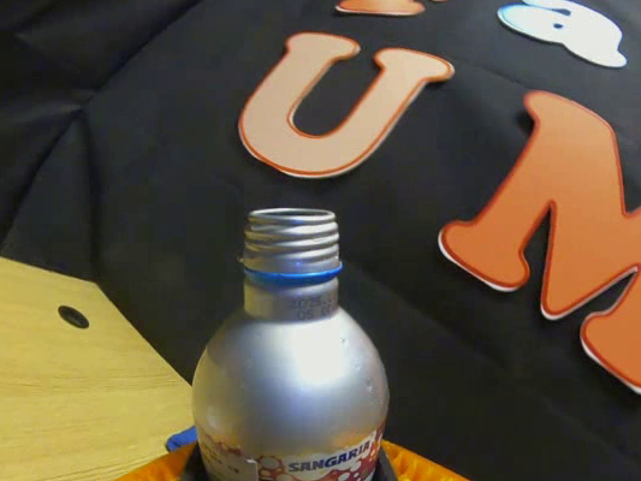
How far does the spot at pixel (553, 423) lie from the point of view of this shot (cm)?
around 32.5 cm

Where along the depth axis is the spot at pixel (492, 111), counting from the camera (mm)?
around 456 mm

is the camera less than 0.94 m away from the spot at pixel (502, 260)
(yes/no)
yes

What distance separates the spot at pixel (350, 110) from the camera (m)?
around 0.528 m

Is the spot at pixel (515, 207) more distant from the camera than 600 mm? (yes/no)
no

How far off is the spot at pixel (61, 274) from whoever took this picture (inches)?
around 24.1 in

